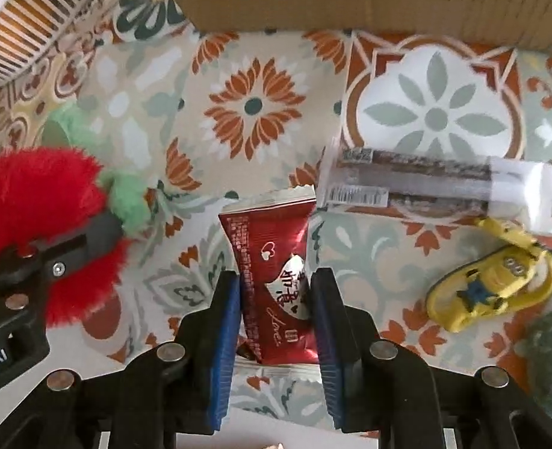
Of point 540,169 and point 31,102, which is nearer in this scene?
point 540,169

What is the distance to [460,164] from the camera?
5.44 inches

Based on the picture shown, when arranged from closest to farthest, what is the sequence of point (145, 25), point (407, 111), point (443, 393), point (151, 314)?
point (443, 393) < point (407, 111) < point (151, 314) < point (145, 25)

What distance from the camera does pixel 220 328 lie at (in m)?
0.091

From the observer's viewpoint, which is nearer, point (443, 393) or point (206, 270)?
point (443, 393)

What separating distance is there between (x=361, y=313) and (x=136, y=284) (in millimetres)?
133

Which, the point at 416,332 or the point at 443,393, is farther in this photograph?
the point at 416,332

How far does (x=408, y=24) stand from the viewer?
15.5cm

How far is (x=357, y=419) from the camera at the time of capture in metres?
0.069

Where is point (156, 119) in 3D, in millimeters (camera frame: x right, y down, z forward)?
(-70, -60, 202)

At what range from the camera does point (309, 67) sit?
18.0 cm

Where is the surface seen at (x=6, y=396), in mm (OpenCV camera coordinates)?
(-206, 141, 209)

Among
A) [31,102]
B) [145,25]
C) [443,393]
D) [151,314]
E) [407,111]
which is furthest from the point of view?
[31,102]

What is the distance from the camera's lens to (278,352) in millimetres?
114

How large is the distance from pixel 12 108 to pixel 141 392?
0.306 meters

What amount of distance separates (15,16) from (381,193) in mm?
287

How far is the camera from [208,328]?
9.1 centimetres

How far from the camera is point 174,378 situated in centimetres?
7.6

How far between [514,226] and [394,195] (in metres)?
0.053

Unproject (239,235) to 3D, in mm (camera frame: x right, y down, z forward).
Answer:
(-12, 4, 121)

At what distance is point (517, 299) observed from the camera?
131 mm

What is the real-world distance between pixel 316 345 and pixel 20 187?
11.8 cm

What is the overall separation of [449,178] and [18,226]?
0.546 ft
